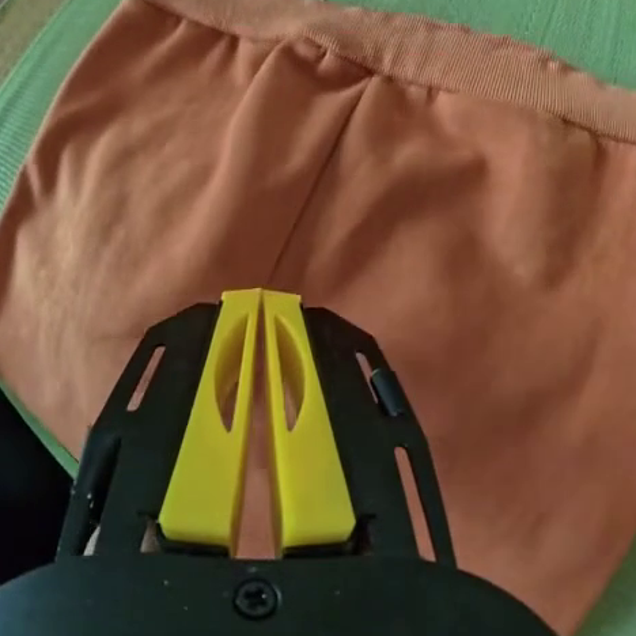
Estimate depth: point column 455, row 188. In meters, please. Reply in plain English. Estimated at 0.237 meters.
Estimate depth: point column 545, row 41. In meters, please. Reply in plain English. Estimated at 0.264 meters.
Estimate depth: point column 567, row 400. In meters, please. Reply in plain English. Estimated at 0.205 meters.
